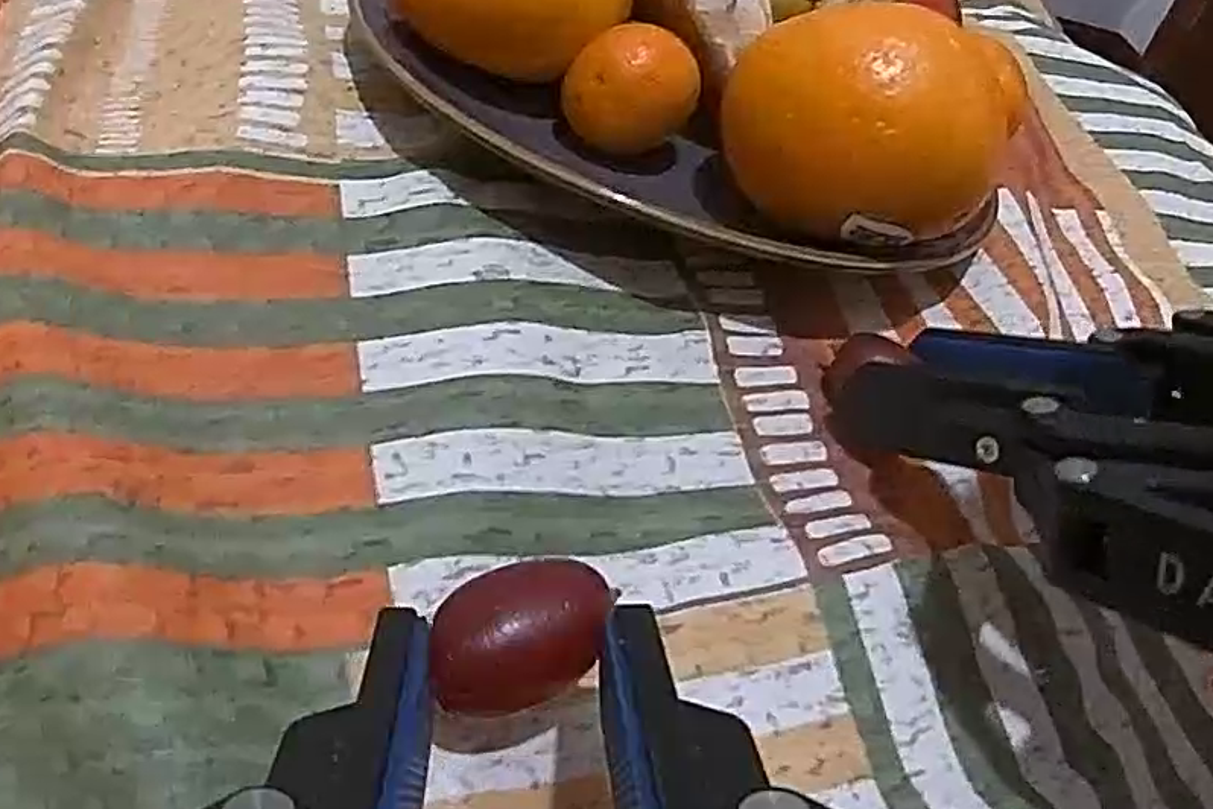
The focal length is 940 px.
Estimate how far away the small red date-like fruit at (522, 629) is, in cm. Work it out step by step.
Physical size ≈ 2.1 cm
Endpoints: (522, 560), (522, 712)
Size in the image = 712 − 560 = 152 px
Depth = focal length × physical size ÷ size in the image = 940 × 2.1 ÷ 152 = 13.0 cm
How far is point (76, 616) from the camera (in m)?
0.129
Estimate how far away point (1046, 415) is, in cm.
14.2
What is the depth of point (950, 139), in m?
0.177
